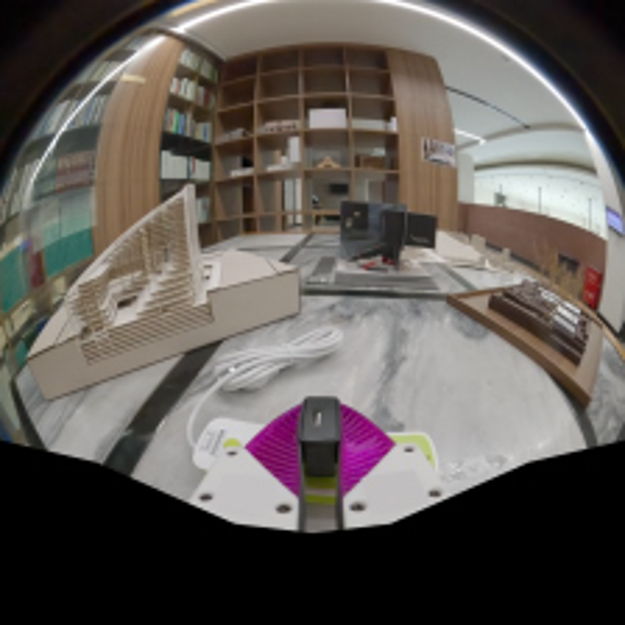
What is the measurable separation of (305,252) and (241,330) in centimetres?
68.3

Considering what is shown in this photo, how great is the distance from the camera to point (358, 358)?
13.39 inches

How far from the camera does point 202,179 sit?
2307 mm

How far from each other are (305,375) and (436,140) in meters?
3.087

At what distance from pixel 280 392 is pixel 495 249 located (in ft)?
22.994

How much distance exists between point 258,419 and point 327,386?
95 mm

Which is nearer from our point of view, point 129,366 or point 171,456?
point 171,456

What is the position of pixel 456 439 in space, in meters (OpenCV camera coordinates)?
(0.148, 0.132, 0.193)

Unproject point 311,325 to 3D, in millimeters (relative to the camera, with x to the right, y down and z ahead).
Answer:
(-3, 23, 434)

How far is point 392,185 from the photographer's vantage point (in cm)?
279.7

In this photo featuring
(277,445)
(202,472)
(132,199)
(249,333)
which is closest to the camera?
(277,445)

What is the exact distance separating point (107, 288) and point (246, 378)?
272mm

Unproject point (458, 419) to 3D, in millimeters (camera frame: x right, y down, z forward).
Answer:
(164, 121, 217)

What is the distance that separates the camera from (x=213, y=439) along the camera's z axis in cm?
17.9

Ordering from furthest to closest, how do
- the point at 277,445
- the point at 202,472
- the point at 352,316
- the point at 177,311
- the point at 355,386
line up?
the point at 352,316 → the point at 177,311 → the point at 355,386 → the point at 202,472 → the point at 277,445

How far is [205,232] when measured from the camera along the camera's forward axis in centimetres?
279.6

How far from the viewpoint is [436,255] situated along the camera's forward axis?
39.92 inches

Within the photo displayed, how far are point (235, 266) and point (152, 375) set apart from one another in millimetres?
276

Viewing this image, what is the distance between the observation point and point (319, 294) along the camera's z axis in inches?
22.55

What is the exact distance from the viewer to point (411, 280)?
647 mm

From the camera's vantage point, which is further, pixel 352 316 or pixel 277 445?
pixel 352 316

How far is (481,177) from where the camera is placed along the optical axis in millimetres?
5304

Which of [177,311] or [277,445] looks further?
[177,311]
